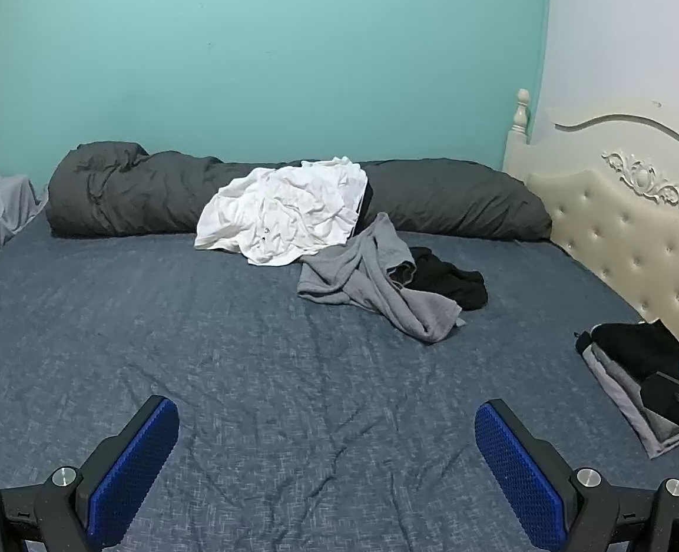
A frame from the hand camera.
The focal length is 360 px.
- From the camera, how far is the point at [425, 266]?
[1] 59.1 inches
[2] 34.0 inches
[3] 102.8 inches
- 2
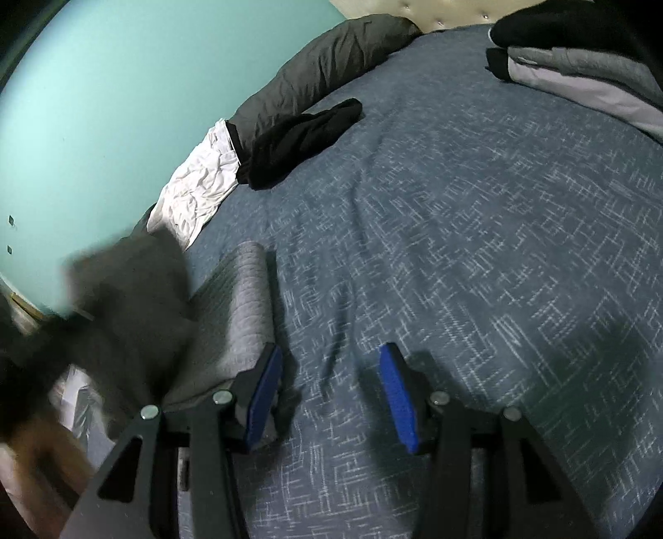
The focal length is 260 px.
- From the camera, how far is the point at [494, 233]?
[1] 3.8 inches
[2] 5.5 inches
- 2
